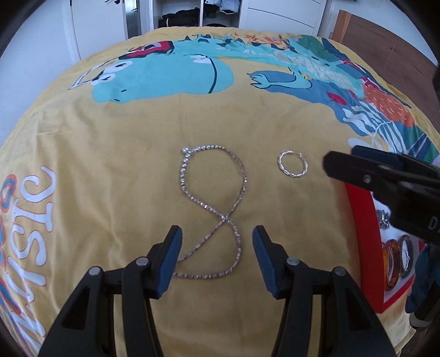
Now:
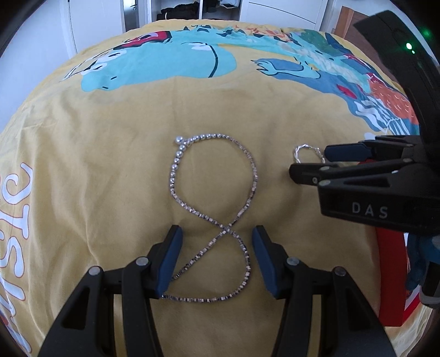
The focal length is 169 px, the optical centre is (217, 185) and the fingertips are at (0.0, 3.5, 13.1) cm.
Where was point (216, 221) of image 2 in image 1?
[217, 211]
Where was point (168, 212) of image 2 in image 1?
[179, 205]
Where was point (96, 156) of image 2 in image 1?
[117, 162]
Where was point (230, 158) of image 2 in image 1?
[226, 164]
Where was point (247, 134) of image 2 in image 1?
[240, 145]
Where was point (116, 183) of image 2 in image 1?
[136, 184]
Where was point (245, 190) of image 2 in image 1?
[237, 188]
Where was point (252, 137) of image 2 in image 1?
[244, 147]
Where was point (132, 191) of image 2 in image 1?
[150, 189]
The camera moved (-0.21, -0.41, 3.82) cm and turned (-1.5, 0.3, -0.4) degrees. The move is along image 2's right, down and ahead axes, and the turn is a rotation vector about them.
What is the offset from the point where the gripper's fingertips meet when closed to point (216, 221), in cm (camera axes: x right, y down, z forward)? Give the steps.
Match in image 1: (217, 211)
Lens distortion: too large to triangulate
Depth ~ 11.2 cm
Right of the camera = (x - centre x) * depth / focal length = (216 - 217) * 11.2 / 169 = -0.1 cm
Down from the camera = (y - centre y) * depth / focal length = (221 - 185) * 11.2 / 169 = 2.4 cm
From the fingertips = (right, down, depth) - fingertips = (-0.1, 2.4, 11.2) - (0.0, 3.5, 13.1) = (-0.1, -1.1, -1.9) cm
Is that point where the fingertips would close? maybe
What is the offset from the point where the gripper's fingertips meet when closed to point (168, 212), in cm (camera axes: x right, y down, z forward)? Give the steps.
Match in image 1: (179, 205)
Lens distortion: small
With the camera's turn undone = (179, 205) rotated by (1.5, -0.3, 0.4) degrees = (178, 200)
Shift in y = 200 - 212 = -12 px
Pixels from centre = 200 - 185 = 15 px
Depth = (focal length * move down - pixels from centre * move ahead) / shift = (169 * (-0.41) - 15 * 3.82) / (-12) = (-69.29 - 57.3) / (-12) = -126.59 / (-12) = 10.5 cm
Right of the camera ~ -3.2 cm
Down from the camera ~ 1.8 cm
From the fingertips = (right, down, depth) - fingertips = (-3.2, 1.8, 10.5) - (0.0, 3.5, 13.1) = (-3.2, -1.7, -2.6) cm
Is that point where the fingertips would close? no
